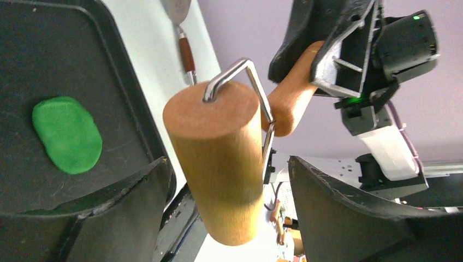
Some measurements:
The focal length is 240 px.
If the wrist camera were rolled a full turn about its viewing axis before the shot, which side of the brown handle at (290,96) would the wooden roller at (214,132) appear on, left or right?
Options: right | left
left
To make the brown handle bump the wooden roller by a sideways shove, should the shove go rightward or leftward, as the camera sees it?
Options: rightward | leftward
leftward
Suppose another picture is butted against this photo's left edge. Is the black tray at (65,57) nearer that shared border than the opposite edge?
Options: yes | no
yes
